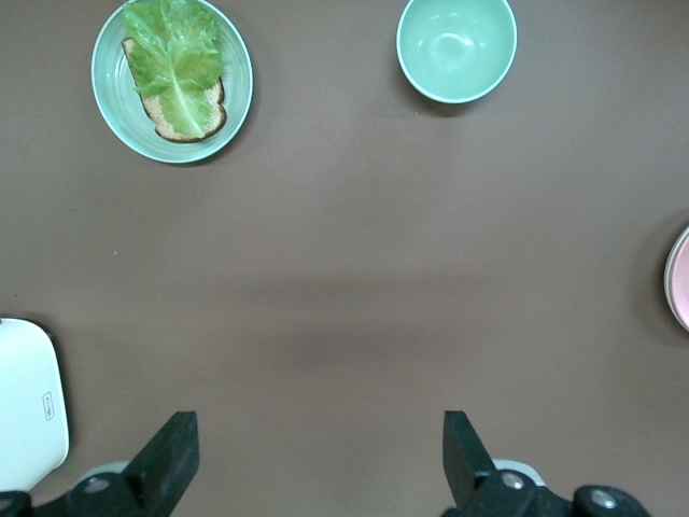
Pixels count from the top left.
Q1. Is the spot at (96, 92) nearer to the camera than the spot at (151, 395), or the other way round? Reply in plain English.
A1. Between the spot at (96, 92) and the spot at (151, 395), the nearer to the camera turns out to be the spot at (96, 92).

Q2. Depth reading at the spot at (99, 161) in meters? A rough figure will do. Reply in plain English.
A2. From the viewpoint of this photo, the spot at (99, 161) is 0.55m away.

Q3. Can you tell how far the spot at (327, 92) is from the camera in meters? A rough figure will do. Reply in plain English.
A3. The spot at (327, 92) appears at a camera distance of 0.52m.

